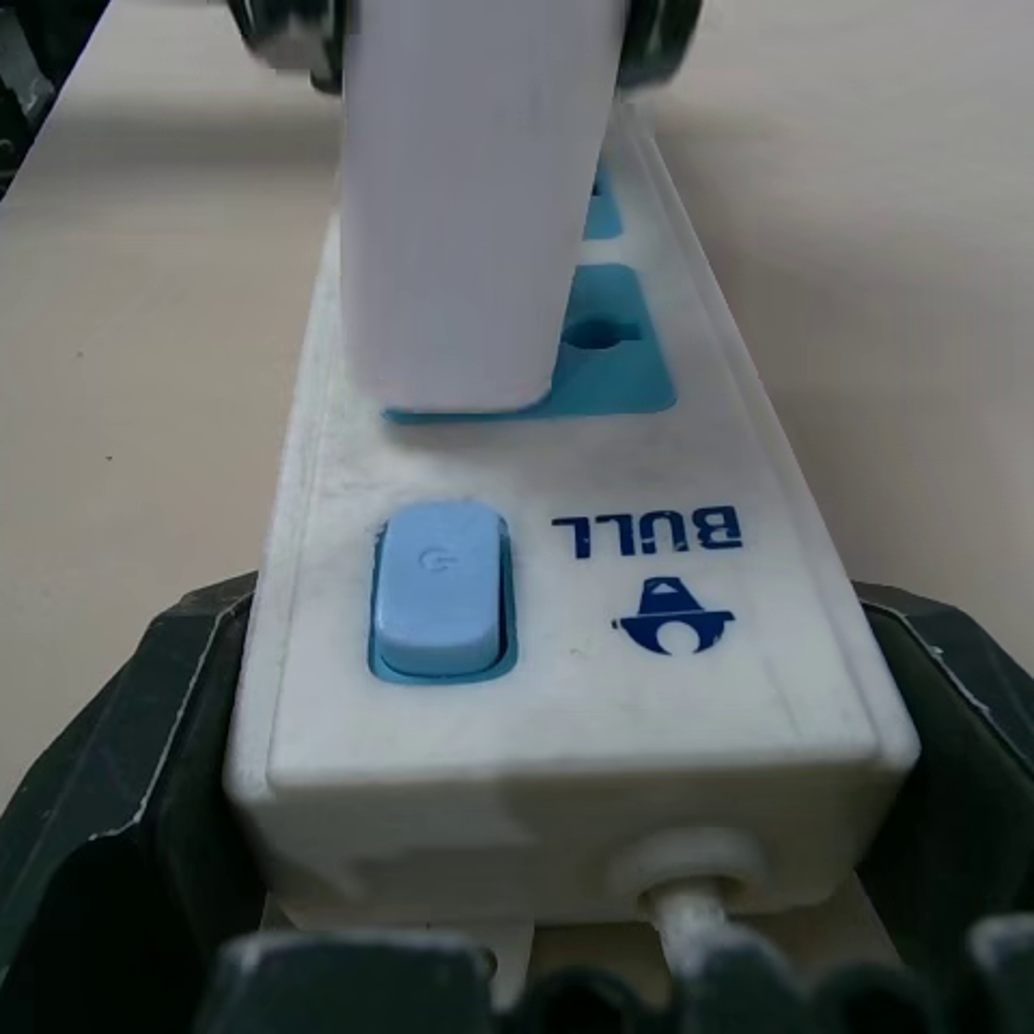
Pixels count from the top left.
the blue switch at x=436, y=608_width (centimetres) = 1
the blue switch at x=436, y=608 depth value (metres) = 0.07
